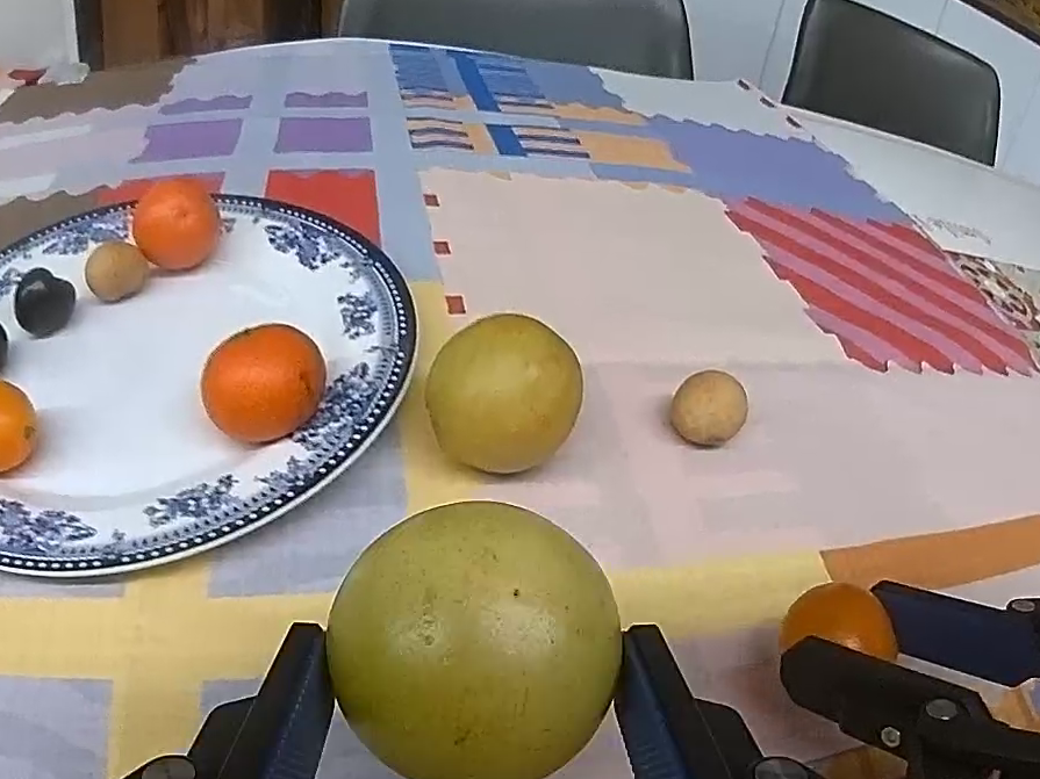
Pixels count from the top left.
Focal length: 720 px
What is the distance between the camera and the small tan fruit at (708, 408)? Roughly is fine.
=> Somewhere near 24 cm.
What does the small tan fruit at (708, 408) measure across? Roughly is fine.
=> 3 cm, roughly.
